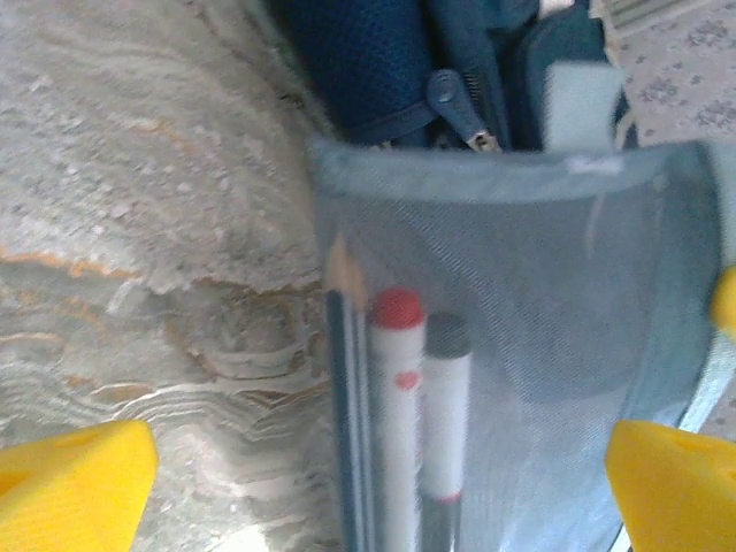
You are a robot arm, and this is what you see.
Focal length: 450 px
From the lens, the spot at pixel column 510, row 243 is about 11.4cm away.
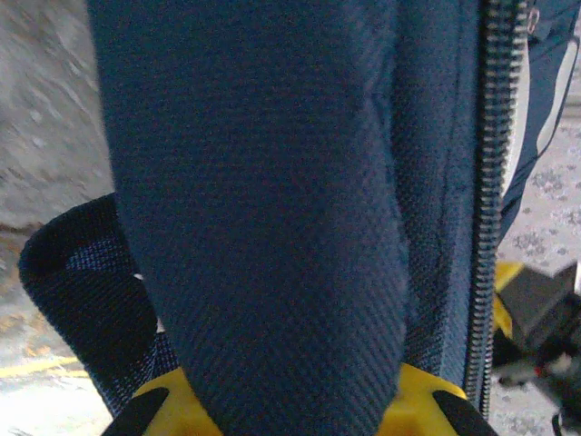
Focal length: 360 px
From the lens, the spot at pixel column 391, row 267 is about 5.6cm away.
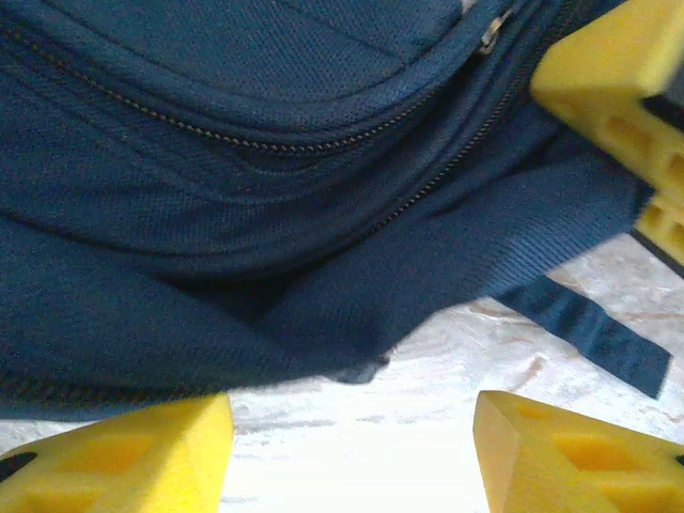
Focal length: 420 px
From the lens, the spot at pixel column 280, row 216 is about 11.7cm away.
